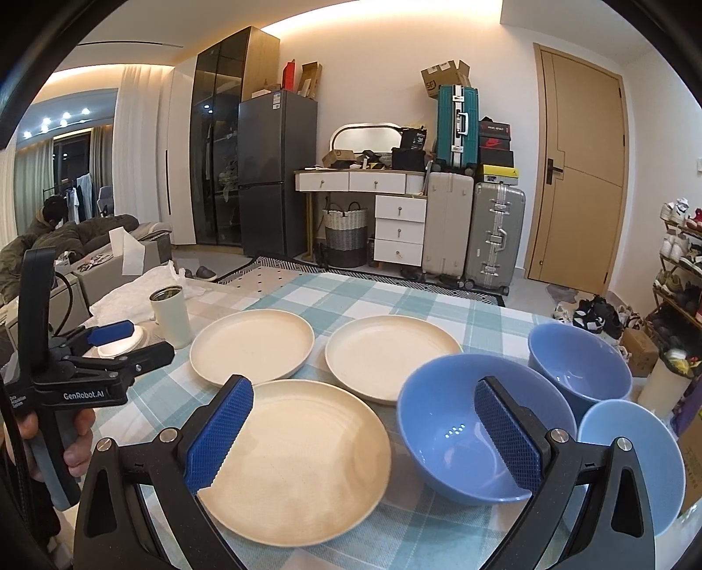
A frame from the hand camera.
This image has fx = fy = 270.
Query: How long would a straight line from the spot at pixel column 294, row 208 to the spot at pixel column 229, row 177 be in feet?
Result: The straight-line distance between the spot at pixel column 294, row 208 and the spot at pixel column 229, row 177 is 3.1 feet.
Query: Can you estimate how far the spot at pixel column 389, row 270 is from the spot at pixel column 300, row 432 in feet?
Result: Straight-line distance, the spot at pixel column 300, row 432 to the spot at pixel column 389, row 270: 6.6 feet.
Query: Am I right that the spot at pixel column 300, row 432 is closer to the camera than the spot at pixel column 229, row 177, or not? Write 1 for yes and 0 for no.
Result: 1
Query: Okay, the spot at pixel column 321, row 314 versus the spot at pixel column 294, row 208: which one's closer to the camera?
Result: In the comparison between the spot at pixel column 321, row 314 and the spot at pixel column 294, row 208, the closer to the camera is the spot at pixel column 321, row 314.
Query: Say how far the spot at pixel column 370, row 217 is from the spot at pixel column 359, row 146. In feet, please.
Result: Measured in 3D, the distance from the spot at pixel column 370, row 217 to the spot at pixel column 359, row 146 is 2.3 feet.
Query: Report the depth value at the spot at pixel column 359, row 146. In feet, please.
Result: From the viewpoint of this photo, the spot at pixel column 359, row 146 is 7.1 feet away.
